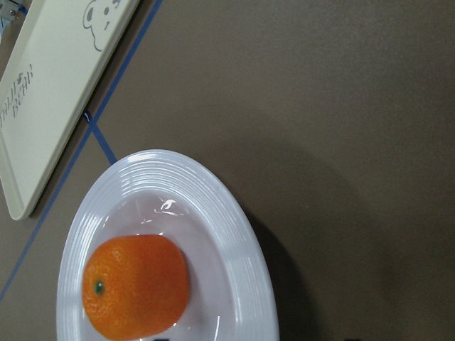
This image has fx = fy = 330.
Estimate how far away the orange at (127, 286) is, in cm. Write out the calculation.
Real size ≈ 6.6 cm
Opposite edges: (82, 290), (188, 283)
Size in the image = √((188 - 82)² + (290 - 283)²) = 106 px
Distance = focal length × real size / size in the image = 330 × 6.6 / 106 = 20.5 cm
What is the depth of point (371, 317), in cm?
16.5
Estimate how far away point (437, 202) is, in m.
0.15
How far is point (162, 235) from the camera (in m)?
0.24
